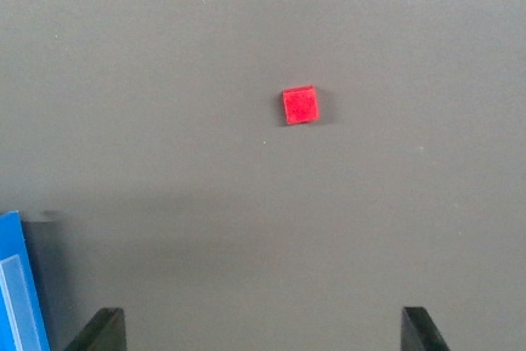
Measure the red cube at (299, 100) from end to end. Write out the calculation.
Real size ≈ 4.0 cm
Opposite edges: (297, 87), (304, 122)
Size in pixels = sqrt((304 - 297)^2 + (122 - 87)^2) = 36 px
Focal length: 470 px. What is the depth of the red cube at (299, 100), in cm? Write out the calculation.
Depth = focal length * real size / size in pixels = 470 * 4.0 / 36 = 52.2 cm
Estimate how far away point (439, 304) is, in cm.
61.8
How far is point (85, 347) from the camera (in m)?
0.123
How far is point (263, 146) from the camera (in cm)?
57.4
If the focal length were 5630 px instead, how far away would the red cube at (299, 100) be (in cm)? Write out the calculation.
Depth = focal length * real size / size in pixels = 5630 * 4.0 / 36 = 625.6 cm
